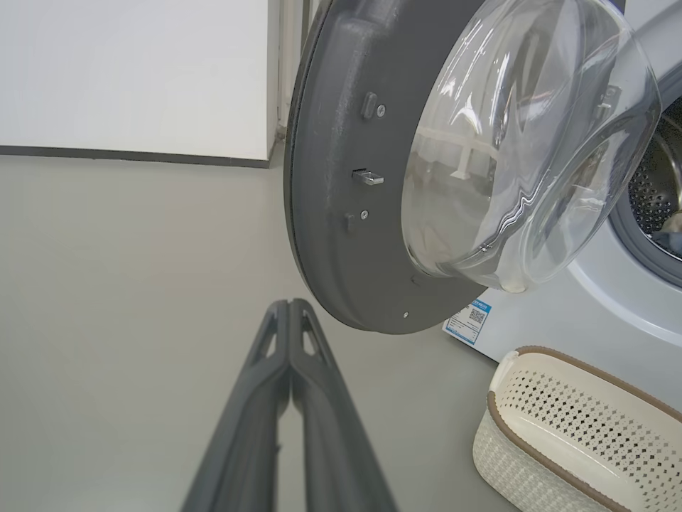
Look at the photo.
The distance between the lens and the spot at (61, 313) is 27 inches.
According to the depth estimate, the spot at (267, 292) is 33 inches from the camera.
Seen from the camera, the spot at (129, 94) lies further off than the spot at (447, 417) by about 28 inches.
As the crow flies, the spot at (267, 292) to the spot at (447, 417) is 18 inches.
